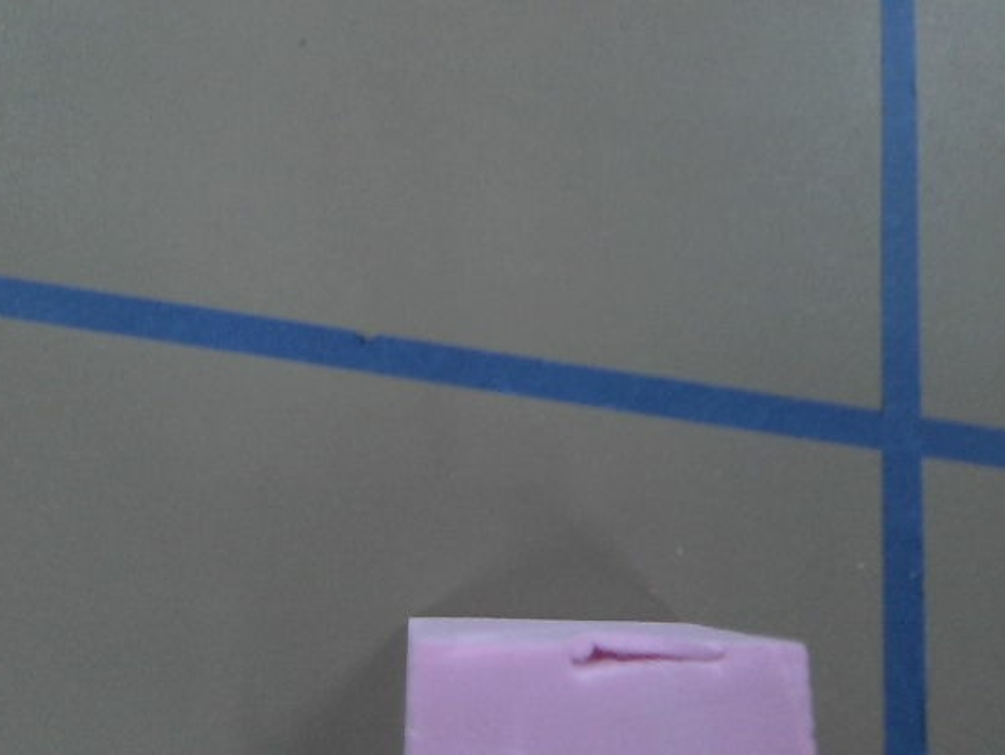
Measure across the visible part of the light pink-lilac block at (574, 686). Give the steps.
True size ≈ 6.2 cm
Edges: (407, 686), (809, 686)
Size in pixels = 809 - 407 = 402 px
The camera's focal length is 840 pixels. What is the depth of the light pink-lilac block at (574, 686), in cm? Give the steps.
Distance = focal length × true size / size in pixels = 840 × 6.2 / 402 = 13.0 cm
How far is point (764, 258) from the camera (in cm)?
21.6
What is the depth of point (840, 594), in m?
0.19
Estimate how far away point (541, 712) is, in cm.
12.6
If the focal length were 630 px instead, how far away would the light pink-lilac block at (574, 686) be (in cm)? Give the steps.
Distance = focal length × true size / size in pixels = 630 × 6.2 / 402 = 9.7 cm
